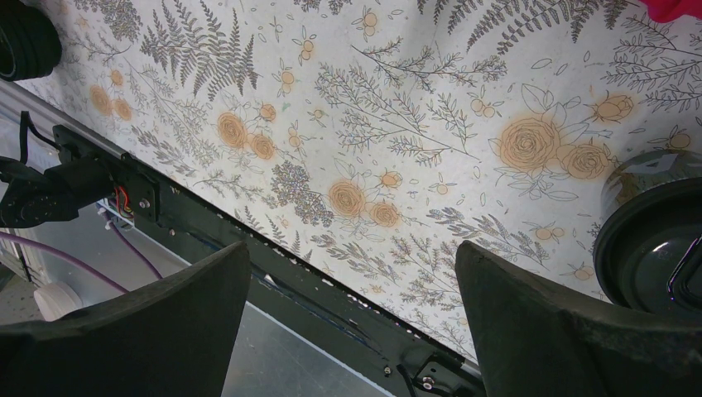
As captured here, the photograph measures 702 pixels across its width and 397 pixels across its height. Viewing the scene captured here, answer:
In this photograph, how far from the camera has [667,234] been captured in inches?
6.27

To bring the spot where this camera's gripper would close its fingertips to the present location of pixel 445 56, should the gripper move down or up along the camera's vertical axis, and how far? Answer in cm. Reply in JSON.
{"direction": "up", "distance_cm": 12.7}

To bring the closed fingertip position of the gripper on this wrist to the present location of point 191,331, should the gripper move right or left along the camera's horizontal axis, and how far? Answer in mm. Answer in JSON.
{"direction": "left", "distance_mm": 43}

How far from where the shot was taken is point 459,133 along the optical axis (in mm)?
287

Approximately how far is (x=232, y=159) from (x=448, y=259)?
0.847ft

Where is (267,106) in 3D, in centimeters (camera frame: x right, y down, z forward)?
(-8.5, -9.5, 35.3)

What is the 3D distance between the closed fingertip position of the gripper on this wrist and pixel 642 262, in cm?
14.0

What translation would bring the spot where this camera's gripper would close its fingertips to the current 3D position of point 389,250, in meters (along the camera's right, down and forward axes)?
(0.037, 0.030, 0.219)

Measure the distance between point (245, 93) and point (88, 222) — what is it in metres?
0.468

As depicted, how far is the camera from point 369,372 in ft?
1.523

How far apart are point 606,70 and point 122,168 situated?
0.551 meters

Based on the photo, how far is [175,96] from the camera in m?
0.401

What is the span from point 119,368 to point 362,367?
44.2 cm

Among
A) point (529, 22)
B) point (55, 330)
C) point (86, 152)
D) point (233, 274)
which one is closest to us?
point (55, 330)

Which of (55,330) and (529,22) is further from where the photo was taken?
(529,22)

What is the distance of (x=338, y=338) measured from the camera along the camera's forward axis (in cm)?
46.1

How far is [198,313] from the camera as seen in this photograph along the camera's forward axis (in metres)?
0.099

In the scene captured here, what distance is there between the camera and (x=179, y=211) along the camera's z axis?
1.598 ft

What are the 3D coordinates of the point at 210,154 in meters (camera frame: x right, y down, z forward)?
(-0.167, -0.057, 0.416)

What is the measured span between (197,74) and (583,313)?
39.9cm

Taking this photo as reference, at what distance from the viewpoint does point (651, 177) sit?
0.622 ft

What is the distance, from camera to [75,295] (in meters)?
0.788

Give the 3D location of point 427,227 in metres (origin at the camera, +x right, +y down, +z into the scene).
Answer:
(0.069, 0.024, 0.337)

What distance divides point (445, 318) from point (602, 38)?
0.919 feet

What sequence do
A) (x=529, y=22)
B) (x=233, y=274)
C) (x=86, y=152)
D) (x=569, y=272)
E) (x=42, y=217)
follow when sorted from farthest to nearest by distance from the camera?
1. (x=86, y=152)
2. (x=42, y=217)
3. (x=569, y=272)
4. (x=529, y=22)
5. (x=233, y=274)

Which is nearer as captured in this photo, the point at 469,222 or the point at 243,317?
the point at 469,222

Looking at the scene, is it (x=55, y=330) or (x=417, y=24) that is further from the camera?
(x=417, y=24)
